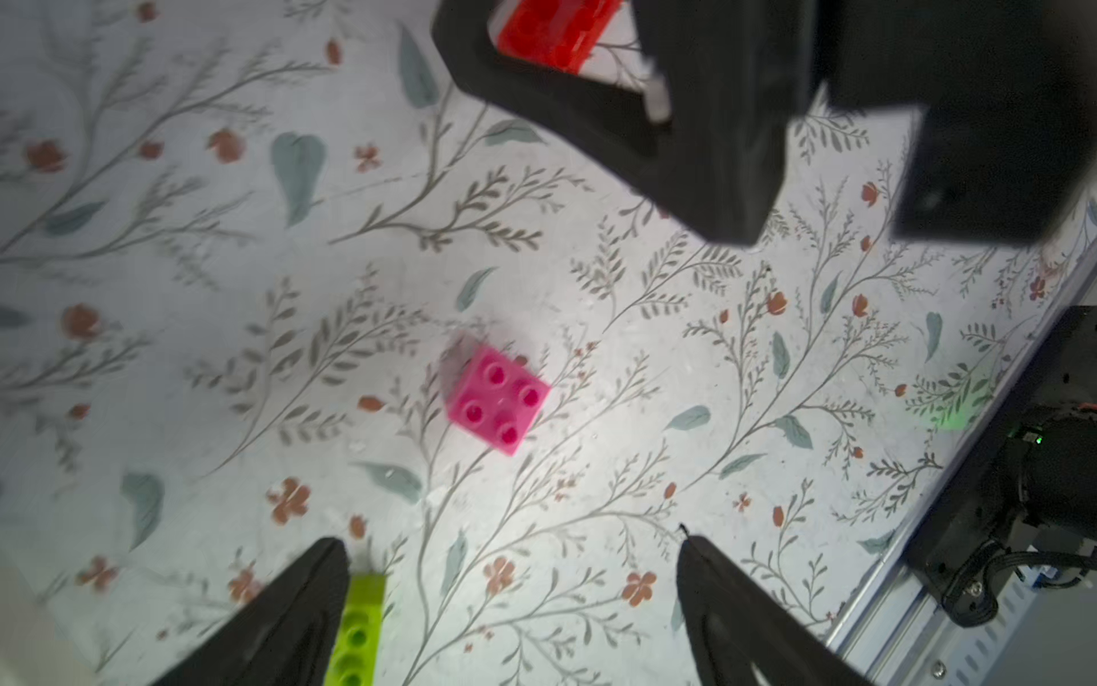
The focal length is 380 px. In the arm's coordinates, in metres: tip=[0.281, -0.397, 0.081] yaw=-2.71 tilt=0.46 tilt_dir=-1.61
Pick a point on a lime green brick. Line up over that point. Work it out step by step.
Lime green brick: pixel (355, 630)
Going straight down, the gripper lands at: (487, 457)
Error right in the picture ≈ -0.051 m
Error up in the picture ≈ -0.050 m
Picture right, in the arm's axes = (cos(yaw), sin(yaw)) = (cos(-2.71), sin(-2.71)) = (-0.908, -0.418)
Picture up, in the arm's axes = (-sin(yaw), cos(yaw)) = (0.418, -0.908)
Move = error right × picture right + error up × picture up = -0.051 × (-0.908, -0.418) + (-0.050) × (0.418, -0.908) = (0.025, 0.067) m
Goal = tip + move = (0.281, -0.397) + (0.025, 0.067) = (0.306, -0.330) m
Length of the move = √(0.025² + 0.067²) = 0.072 m
Lined up before the move (within 0.02 m)? 0.072 ≥ 0.02, so no
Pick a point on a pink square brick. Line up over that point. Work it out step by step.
Pink square brick: pixel (498, 398)
Going straight down, the gripper lands at: (487, 457)
Error right in the picture ≈ 0.003 m
Error up in the picture ≈ 0.026 m
Picture right, in the arm's axes = (cos(yaw), sin(yaw)) = (cos(-2.71), sin(-2.71)) = (-0.908, -0.418)
Picture up, in the arm's axes = (-sin(yaw), cos(yaw)) = (0.418, -0.908)
Move = error right × picture right + error up × picture up = 0.003 × (-0.908, -0.418) + 0.026 × (0.418, -0.908) = (0.008, -0.025) m
Goal = tip + move = (0.281, -0.397) + (0.008, -0.025) = (0.289, -0.422) m
Length of the move = √(0.008² + (-0.025)²) = 0.026 m
Lined up before the move (within 0.02 m)? 0.026 ≥ 0.02, so no
